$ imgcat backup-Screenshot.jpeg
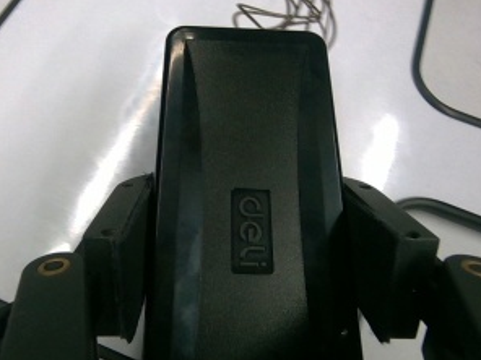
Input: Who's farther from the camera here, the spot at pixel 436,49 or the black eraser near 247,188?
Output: The spot at pixel 436,49, by depth.
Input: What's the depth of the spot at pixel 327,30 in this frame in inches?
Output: I'd estimate 5.9 in.
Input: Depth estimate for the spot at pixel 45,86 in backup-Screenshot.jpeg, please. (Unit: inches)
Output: 5.0 in or so.
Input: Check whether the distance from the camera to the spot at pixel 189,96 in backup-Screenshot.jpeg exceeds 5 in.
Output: nope
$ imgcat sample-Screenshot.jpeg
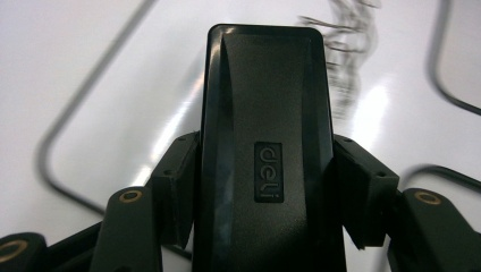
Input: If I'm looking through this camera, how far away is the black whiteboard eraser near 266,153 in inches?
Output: The black whiteboard eraser near 266,153 sits about 3.2 in away.
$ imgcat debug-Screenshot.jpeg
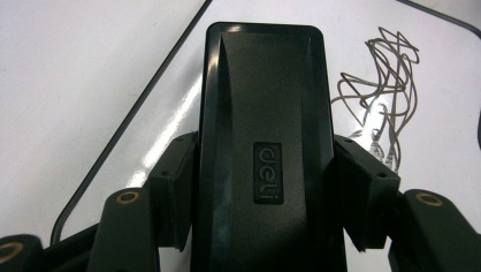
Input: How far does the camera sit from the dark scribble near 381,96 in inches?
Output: Maybe 5.1 in.
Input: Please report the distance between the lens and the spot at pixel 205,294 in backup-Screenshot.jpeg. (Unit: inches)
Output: Estimated at 2.8 in.
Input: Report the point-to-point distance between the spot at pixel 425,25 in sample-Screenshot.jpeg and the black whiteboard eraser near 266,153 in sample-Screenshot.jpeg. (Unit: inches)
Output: approx 5.5 in
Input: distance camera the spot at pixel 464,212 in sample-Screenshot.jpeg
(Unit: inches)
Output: Its depth is about 4.5 in.
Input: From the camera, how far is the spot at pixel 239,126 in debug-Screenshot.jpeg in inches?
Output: About 3.2 in from the camera.
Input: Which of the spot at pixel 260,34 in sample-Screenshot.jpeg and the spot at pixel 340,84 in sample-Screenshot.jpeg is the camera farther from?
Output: Farther: the spot at pixel 340,84 in sample-Screenshot.jpeg
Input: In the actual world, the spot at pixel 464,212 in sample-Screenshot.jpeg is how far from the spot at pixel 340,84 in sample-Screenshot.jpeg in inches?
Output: It's about 3.3 in.
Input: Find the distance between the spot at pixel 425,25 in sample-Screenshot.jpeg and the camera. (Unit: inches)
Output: Around 5.7 in.
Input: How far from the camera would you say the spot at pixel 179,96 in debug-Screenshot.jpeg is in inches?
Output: It's roughly 4.9 in from the lens.
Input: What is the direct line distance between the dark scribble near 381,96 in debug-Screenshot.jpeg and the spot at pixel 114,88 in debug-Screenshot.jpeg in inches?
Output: It comes to 5.5 in.
